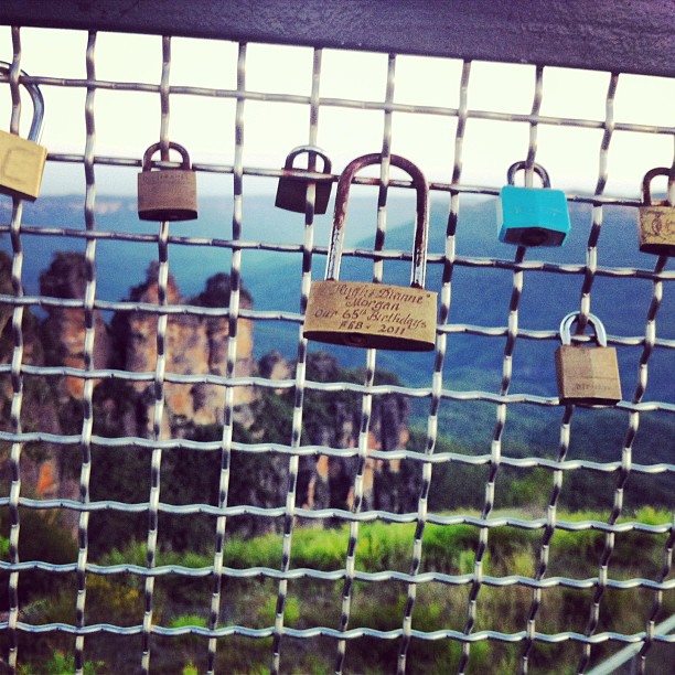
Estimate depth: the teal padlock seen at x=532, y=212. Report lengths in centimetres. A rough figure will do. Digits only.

68

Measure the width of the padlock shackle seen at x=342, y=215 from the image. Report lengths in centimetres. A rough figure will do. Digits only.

6

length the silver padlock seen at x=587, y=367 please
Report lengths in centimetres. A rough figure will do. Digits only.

6

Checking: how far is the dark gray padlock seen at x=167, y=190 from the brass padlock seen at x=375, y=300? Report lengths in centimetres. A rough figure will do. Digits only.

15

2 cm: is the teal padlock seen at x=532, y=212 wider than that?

yep

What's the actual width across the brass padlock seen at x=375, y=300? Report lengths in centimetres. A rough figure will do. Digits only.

7

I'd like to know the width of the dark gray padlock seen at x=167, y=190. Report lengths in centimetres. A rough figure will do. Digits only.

4

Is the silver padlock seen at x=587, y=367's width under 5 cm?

yep

